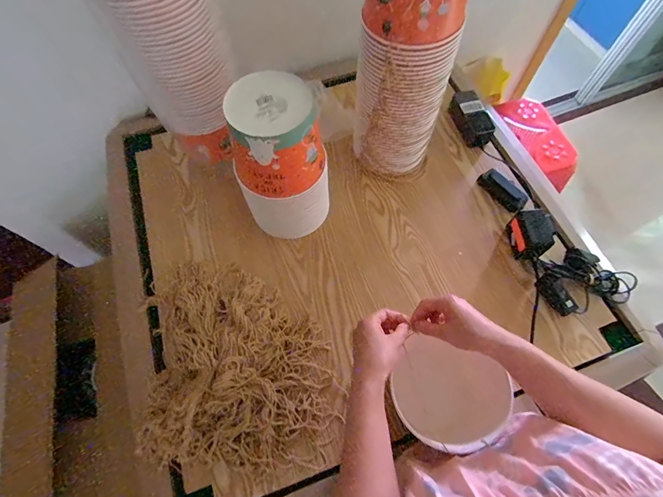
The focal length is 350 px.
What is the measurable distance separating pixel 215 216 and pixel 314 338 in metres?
0.334

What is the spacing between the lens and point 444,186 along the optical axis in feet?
2.508

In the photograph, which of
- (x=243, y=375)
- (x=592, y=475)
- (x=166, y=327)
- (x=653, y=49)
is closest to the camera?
(x=592, y=475)

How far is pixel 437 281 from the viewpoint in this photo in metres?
0.681

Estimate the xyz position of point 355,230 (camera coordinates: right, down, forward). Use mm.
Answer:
(49, -37, 728)

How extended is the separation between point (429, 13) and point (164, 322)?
2.122 feet

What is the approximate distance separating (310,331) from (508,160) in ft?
1.937

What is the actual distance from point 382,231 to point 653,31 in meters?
1.976

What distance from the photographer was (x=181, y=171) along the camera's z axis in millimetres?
781

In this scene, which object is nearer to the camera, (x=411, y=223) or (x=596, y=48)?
(x=411, y=223)

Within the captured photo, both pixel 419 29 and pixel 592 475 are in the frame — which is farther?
pixel 419 29

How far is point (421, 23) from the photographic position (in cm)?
48.8

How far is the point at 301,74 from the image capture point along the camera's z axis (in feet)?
2.741

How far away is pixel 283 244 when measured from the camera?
71.8 cm

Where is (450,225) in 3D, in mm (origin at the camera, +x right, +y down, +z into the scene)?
(245, -48, 723)

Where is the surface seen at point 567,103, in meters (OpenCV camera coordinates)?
(1.341, -0.823, 1.987)

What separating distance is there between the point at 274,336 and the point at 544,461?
0.408 metres

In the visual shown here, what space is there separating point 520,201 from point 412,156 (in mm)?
240

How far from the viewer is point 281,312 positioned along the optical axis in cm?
63.5

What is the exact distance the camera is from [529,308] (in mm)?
650

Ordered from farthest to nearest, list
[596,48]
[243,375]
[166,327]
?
[596,48], [166,327], [243,375]

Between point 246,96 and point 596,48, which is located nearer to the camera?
point 246,96

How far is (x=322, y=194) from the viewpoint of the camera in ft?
2.346
